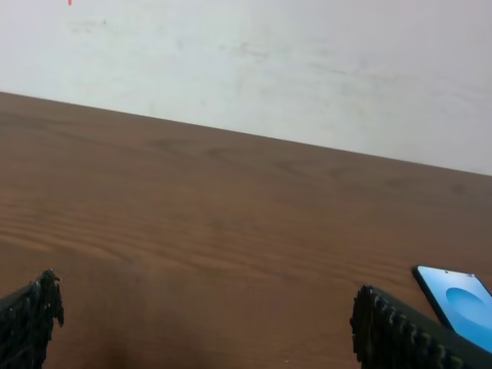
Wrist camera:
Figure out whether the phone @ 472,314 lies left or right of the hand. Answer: Right
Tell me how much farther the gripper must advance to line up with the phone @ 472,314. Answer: Roughly 167 mm
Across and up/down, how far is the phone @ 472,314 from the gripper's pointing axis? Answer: Right 263 mm, down 187 mm
